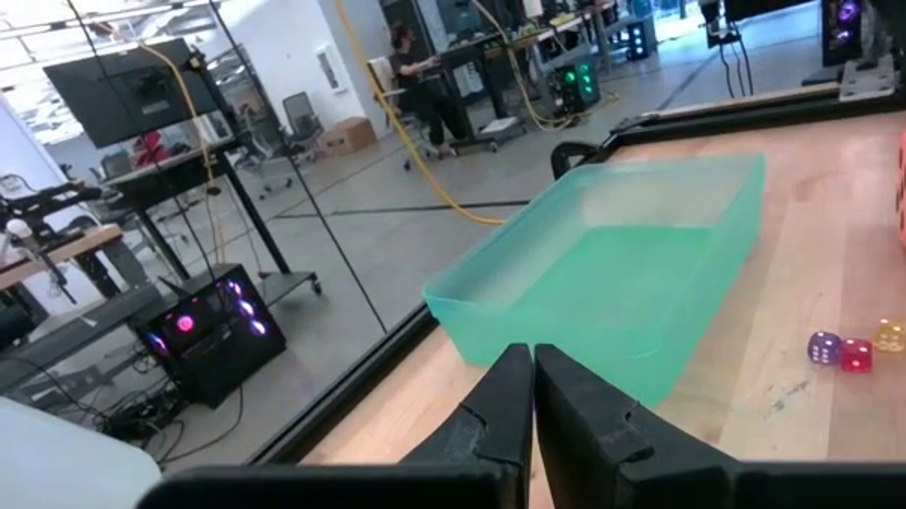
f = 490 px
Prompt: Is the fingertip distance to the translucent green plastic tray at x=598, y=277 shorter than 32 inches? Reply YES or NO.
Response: YES

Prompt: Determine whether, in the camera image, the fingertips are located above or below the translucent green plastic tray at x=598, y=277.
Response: The fingertips appear below the translucent green plastic tray at x=598, y=277 in the camera image.

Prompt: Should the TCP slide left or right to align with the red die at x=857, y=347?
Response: Easy: right.

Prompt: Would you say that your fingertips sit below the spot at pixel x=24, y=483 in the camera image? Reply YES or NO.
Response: NO.

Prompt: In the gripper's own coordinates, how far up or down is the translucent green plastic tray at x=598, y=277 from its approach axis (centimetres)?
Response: Shift 9.3 centimetres down.

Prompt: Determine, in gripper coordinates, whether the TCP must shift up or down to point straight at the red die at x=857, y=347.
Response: You'd move down.

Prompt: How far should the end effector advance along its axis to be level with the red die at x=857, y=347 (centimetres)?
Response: Something like 13.5 centimetres.

